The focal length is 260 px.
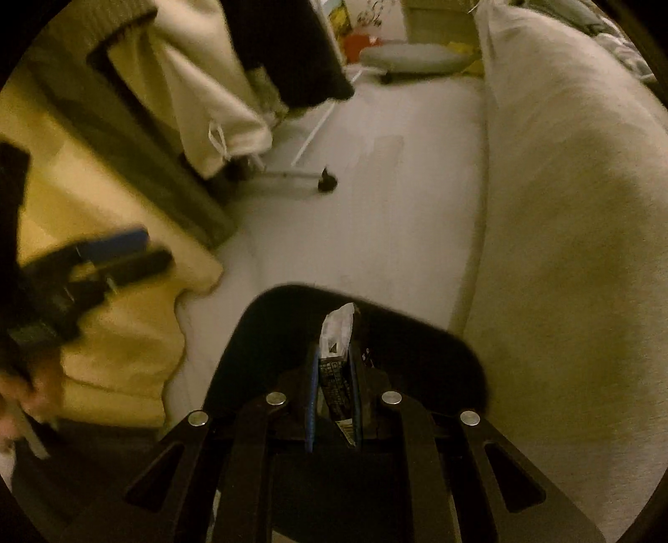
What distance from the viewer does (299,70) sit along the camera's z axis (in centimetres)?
29.0

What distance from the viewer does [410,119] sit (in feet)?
2.253

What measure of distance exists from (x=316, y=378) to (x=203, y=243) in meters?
0.621

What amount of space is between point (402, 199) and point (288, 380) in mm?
548

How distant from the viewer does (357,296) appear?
1.635 ft

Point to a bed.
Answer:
[564, 209]

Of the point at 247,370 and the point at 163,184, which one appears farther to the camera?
the point at 163,184

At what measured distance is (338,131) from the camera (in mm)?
733

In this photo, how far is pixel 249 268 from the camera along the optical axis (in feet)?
1.964

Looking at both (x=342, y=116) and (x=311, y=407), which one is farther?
(x=342, y=116)

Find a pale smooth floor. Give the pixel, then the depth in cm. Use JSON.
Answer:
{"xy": [376, 209], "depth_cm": 57.2}

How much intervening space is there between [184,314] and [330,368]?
649 mm

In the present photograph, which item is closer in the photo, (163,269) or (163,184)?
(163,269)

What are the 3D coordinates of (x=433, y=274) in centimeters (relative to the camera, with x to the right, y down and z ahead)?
(19.4, 0.5, 47.4)

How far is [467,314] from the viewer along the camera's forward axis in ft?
1.389

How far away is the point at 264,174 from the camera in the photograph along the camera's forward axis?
2.121 feet

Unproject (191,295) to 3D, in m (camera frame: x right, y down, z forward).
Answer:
(-0.389, 0.063, 0.621)

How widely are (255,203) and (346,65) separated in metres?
0.889

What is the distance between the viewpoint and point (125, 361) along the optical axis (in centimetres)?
42.4
